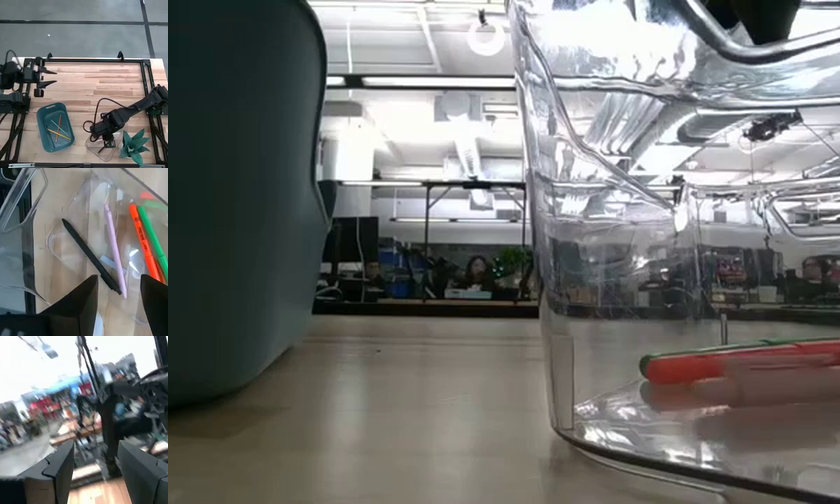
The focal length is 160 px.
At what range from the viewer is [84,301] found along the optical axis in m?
0.068

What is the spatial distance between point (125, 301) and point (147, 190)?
175 mm

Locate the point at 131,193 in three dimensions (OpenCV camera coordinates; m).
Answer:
(0.067, -0.082, 0.220)

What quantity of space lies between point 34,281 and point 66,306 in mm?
252

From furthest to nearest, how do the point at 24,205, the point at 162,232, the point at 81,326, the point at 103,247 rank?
the point at 24,205 → the point at 103,247 → the point at 162,232 → the point at 81,326

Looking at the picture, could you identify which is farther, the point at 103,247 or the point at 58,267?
the point at 58,267

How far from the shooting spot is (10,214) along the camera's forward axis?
0.921 ft

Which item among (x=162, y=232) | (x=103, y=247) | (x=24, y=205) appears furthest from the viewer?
(x=24, y=205)

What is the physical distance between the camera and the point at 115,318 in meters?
0.272

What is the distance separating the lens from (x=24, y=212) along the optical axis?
27.6cm

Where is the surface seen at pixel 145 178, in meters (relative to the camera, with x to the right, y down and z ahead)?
(0.084, -0.101, 0.211)

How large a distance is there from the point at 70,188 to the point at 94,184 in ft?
0.125

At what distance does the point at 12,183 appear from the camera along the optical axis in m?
0.261

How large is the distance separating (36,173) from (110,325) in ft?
0.900

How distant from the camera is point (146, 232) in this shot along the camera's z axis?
0.222m

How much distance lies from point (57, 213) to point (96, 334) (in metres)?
0.218

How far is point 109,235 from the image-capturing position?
0.794ft

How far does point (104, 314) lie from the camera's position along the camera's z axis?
0.275 meters

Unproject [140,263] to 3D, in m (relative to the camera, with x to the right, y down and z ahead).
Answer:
(0.086, 0.018, 0.239)

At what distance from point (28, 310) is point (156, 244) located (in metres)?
0.263

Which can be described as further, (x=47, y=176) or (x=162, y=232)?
(x=47, y=176)

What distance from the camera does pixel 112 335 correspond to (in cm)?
28.2

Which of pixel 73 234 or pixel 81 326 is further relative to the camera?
pixel 73 234
